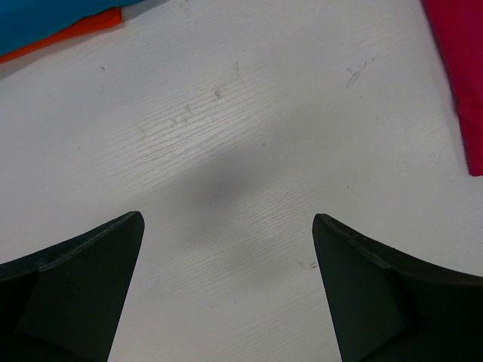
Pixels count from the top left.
**Question:** How much reach is still needed along the approach axis to get level with the cloth at (455, 19)? A rough figure will do. Don't use digits.
**Answer:** Twenty centimetres.

**Question:** Tell me the sideways offset of the cloth at (455, 19) relative to the end effector. A rough figure will do. Don't use digits.
**Answer:** Right by twenty centimetres.

